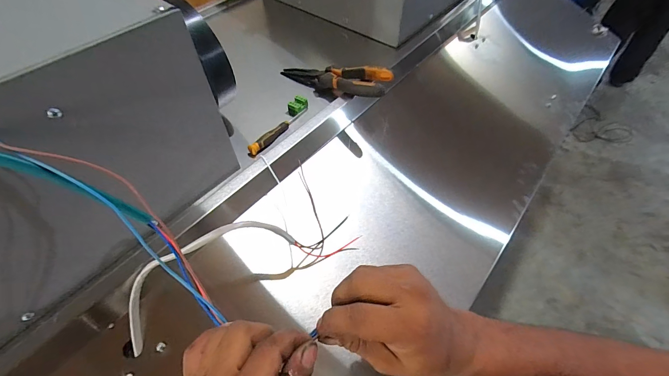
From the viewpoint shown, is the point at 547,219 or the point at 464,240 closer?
the point at 464,240

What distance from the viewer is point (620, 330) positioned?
1329 millimetres

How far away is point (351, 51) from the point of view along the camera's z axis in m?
0.73

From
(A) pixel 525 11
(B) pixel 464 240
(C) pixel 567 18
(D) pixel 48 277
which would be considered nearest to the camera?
(D) pixel 48 277

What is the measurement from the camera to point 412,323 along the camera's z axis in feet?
0.72

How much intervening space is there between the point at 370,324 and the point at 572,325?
1.60 m

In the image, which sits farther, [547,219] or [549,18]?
[547,219]

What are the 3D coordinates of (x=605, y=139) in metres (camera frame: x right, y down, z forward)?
(1.723, -0.306, 2.003)

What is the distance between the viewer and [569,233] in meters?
1.58

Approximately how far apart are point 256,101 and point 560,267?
154.9 cm

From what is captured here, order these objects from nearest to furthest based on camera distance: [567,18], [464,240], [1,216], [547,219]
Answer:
[1,216]
[464,240]
[567,18]
[547,219]

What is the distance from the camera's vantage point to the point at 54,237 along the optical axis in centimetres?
29.9

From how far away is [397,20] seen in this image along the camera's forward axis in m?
0.61

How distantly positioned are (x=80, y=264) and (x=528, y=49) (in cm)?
141.0

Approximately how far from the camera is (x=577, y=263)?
1508mm

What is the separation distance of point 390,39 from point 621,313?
156.1cm

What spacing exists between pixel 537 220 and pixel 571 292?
365mm

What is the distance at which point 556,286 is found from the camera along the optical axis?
1.42 metres

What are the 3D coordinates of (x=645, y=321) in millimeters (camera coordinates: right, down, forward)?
(1321, 568, 1341)

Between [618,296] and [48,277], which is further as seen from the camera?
[618,296]

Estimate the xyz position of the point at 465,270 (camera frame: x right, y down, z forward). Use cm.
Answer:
(21.1, 13.2, 50.7)

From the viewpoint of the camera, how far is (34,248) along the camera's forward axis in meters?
0.29

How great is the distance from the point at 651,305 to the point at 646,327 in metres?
0.10
